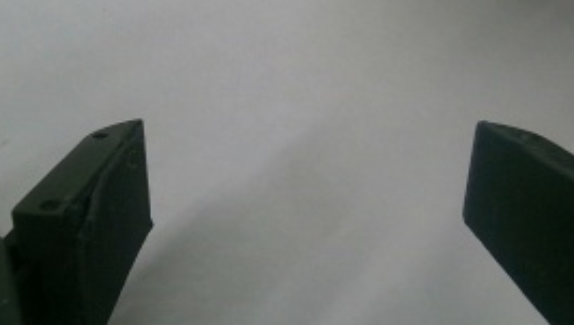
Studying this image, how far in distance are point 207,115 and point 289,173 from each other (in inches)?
1.27

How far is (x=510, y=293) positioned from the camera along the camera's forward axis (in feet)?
0.485

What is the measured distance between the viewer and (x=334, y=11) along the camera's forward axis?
0.613 feet

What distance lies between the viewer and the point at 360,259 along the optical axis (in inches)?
5.50

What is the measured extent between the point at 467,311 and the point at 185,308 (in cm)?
8.2

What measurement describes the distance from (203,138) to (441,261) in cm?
8.2

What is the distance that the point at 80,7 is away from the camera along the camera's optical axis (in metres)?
0.155

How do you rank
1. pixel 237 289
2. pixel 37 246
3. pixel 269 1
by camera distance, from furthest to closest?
pixel 269 1 → pixel 237 289 → pixel 37 246

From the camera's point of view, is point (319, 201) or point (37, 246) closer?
point (37, 246)

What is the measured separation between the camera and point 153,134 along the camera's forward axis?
0.140 meters

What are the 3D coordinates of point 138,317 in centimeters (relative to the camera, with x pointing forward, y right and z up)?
(11.6, -3.7, -3.9)

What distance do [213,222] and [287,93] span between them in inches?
2.13

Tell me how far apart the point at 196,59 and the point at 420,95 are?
3.30 inches

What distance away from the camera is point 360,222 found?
0.476ft

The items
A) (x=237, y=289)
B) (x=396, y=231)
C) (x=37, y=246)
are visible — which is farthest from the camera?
(x=396, y=231)

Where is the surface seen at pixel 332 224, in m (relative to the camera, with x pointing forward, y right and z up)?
(0.142, 0.013, -0.019)

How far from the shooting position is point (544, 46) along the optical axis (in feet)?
0.693

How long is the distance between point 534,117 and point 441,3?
6.3 centimetres

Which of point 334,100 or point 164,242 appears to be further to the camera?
point 334,100

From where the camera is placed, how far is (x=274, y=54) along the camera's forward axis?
0.549 ft

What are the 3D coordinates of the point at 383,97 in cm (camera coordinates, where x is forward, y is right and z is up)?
(17.2, 3.5, 2.4)

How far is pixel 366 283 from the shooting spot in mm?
137

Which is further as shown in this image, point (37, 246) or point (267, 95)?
point (267, 95)
